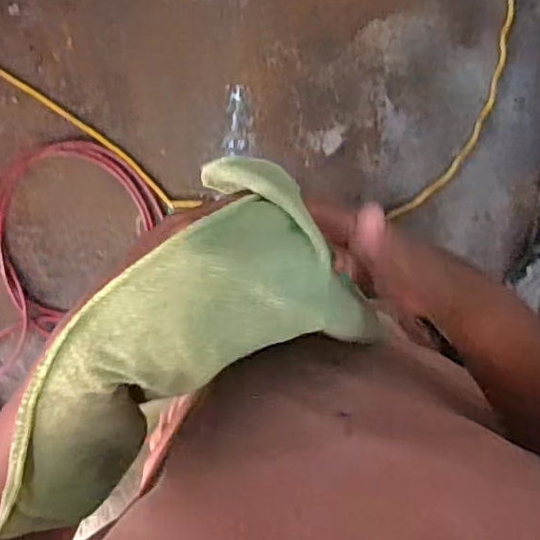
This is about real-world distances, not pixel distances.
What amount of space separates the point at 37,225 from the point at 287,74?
768 mm

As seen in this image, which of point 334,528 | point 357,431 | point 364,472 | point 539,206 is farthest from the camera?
point 539,206

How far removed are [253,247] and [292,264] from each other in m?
0.023

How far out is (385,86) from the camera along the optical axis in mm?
1496

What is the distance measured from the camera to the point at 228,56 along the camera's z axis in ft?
4.884

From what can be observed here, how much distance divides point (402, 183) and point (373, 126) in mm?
159

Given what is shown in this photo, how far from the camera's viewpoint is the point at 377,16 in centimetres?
148.7

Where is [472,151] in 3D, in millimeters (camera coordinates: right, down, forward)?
(483, -295, 1518)

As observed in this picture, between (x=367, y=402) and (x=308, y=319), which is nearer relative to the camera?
(x=308, y=319)

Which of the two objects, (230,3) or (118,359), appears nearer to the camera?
(118,359)

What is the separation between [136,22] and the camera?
58.37 inches

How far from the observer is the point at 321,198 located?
1.544 meters

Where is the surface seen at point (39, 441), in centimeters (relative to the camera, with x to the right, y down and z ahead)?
(-14.0, 10.4, 35.1)

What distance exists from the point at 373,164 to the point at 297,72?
0.997 ft

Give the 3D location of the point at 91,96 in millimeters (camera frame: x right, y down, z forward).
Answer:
(-481, -468, 1509)

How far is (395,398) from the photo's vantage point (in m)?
0.407

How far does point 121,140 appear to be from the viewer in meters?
1.547

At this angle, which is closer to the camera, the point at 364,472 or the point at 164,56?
the point at 364,472

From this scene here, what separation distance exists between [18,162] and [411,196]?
1.042 metres

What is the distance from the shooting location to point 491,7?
1.492 m

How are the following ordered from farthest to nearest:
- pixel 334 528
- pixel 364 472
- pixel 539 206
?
pixel 539 206
pixel 364 472
pixel 334 528

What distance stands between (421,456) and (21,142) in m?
1.475

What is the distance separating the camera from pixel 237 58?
4.897ft
